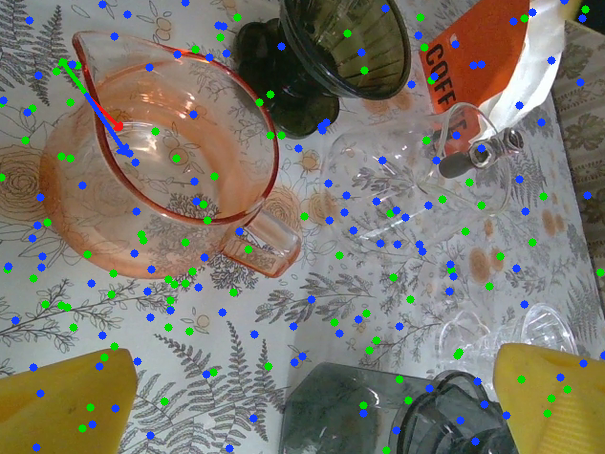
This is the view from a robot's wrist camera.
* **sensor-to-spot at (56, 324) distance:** 18 cm
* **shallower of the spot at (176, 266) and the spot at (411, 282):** The spot at (176, 266)
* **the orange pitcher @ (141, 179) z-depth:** 22 cm
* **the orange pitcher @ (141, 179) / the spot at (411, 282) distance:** 24 cm
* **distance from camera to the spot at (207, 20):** 27 cm
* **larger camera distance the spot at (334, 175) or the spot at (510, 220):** The spot at (510, 220)
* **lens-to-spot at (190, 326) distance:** 22 cm
